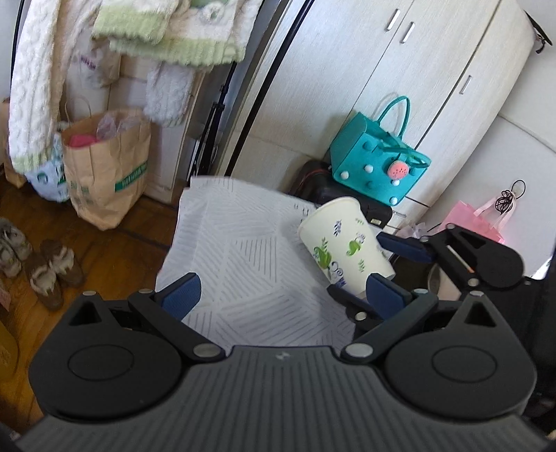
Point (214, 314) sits 6.4 in from the camera.
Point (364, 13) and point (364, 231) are 30.4 in apart.
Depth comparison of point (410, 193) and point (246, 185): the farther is point (410, 193).
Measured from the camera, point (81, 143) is 23.1 in away.
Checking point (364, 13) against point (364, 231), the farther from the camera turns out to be point (364, 13).
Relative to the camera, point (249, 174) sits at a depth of 37.9 in.
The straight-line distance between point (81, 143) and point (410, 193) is 51.9 in.
